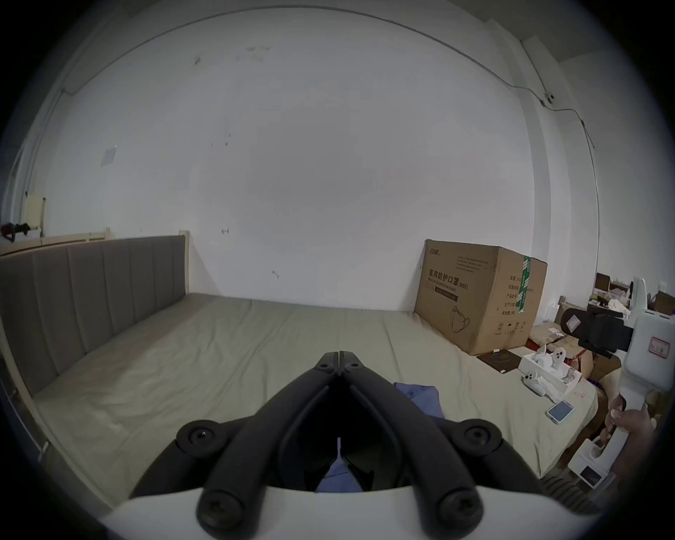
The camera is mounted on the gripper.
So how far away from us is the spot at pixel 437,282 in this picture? 43.1 inches
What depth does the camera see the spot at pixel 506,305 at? 27.8 inches
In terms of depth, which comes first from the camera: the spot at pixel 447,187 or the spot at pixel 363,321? the spot at pixel 363,321
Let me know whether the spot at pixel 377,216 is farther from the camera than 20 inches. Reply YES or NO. YES
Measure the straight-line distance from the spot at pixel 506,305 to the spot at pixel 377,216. 33.8 inches
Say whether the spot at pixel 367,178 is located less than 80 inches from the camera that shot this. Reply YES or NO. YES
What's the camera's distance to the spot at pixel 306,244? 44.9 inches
